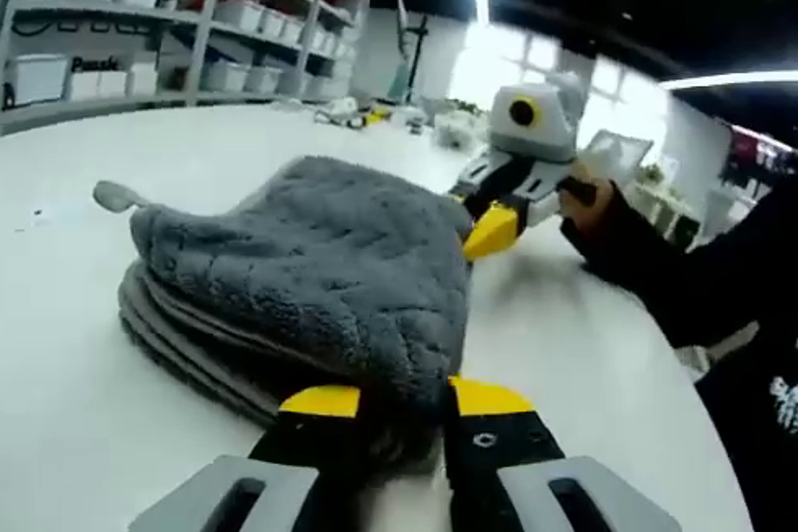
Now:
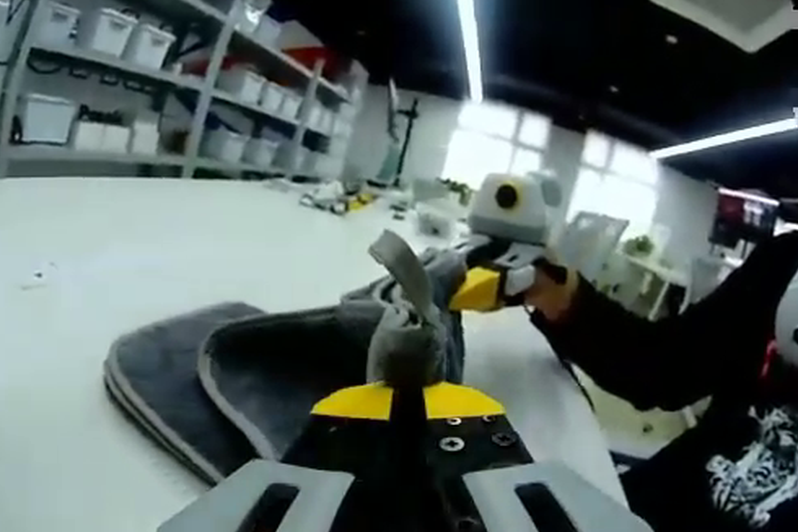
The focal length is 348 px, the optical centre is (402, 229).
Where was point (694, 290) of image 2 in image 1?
[708, 224]
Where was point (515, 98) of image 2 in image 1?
[524, 21]
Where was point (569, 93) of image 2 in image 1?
[579, 18]
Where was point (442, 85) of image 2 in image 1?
[447, 7]
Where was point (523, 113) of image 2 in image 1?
[532, 36]
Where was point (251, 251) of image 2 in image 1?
[275, 164]
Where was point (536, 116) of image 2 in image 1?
[545, 39]
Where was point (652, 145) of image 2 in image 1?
[663, 76]
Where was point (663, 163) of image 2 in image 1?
[674, 94]
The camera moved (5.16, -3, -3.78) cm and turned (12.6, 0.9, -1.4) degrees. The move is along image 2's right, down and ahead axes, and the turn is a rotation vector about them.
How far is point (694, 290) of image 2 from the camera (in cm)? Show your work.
In image 1: (708, 224)
Lens distortion: too large to triangulate
Depth by eye ≈ 141.3 cm
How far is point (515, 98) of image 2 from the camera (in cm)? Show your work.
In image 1: (524, 21)
Lens distortion: too large to triangulate
Depth by eye ≈ 536.5 cm
